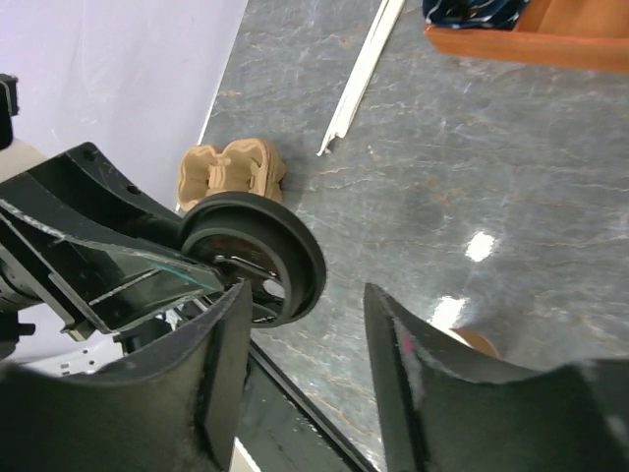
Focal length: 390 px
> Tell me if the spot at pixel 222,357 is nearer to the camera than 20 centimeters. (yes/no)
Yes
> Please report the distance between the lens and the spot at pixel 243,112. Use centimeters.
63.8 centimeters
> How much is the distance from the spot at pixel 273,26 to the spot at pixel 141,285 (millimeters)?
532 millimeters
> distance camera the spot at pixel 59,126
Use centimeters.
62.3 centimeters
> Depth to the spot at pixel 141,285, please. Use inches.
8.7 inches
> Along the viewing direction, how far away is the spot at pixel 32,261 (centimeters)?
21.4 centimeters
